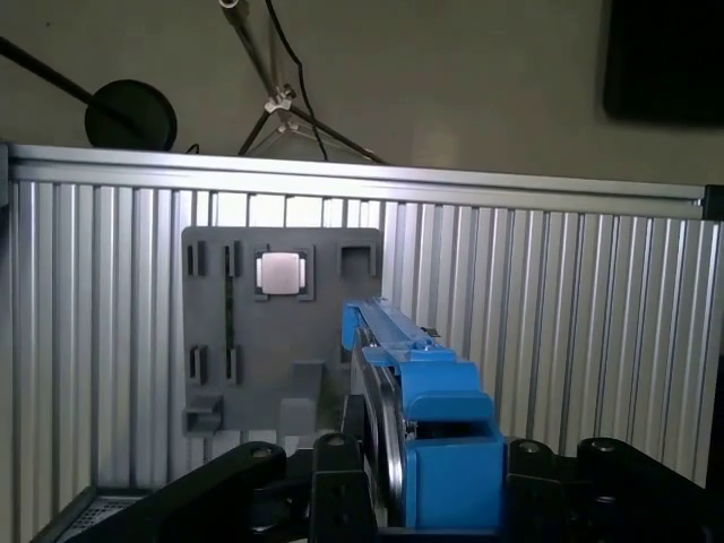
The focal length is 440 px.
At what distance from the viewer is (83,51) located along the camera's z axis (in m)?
1.25

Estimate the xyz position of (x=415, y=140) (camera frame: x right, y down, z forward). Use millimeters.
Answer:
(152, -392, 1301)

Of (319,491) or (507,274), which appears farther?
(507,274)

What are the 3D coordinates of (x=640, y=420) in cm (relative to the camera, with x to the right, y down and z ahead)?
(32.2, 17.0, 51.0)

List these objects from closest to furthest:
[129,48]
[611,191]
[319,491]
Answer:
[319,491], [611,191], [129,48]

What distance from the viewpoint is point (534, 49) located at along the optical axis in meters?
1.30

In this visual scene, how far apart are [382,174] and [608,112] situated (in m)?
1.17

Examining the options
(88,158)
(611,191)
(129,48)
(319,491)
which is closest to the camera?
(319,491)

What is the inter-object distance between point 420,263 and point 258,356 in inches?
7.91

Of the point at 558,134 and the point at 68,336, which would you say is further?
the point at 558,134

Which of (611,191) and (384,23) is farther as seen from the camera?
(384,23)

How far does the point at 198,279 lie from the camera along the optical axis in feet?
1.51

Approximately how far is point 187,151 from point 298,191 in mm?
959

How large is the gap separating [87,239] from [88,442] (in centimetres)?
22.0

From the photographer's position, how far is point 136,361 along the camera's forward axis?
0.47 meters

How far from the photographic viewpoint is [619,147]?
1340 millimetres

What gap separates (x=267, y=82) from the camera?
2.662ft

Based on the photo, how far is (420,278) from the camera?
48.3 cm

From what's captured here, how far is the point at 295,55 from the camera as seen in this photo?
1.25m

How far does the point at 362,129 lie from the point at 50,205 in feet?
3.14

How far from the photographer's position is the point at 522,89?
131.0 centimetres

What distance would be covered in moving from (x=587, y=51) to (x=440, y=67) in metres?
0.45

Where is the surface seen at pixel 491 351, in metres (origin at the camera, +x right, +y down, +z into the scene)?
(0.142, 0.086, 0.492)
